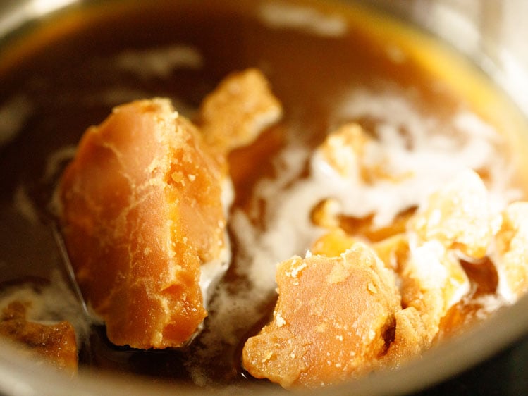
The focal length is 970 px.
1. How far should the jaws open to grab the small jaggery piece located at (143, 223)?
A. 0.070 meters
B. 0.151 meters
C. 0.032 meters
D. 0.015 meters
C
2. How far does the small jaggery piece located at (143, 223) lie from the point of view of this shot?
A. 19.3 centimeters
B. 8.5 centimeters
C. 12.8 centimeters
A
